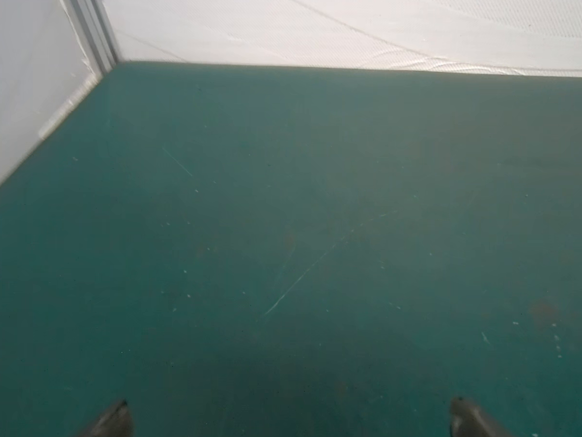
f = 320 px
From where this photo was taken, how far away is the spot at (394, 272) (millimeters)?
approx. 212 mm
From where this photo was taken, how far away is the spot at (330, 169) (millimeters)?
approx. 282 mm
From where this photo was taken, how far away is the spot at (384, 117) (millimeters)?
approx. 331 mm
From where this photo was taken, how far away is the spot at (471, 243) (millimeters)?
approx. 226 mm
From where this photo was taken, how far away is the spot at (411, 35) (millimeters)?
approx. 383 mm
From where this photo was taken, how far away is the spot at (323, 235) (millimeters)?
approx. 234 mm
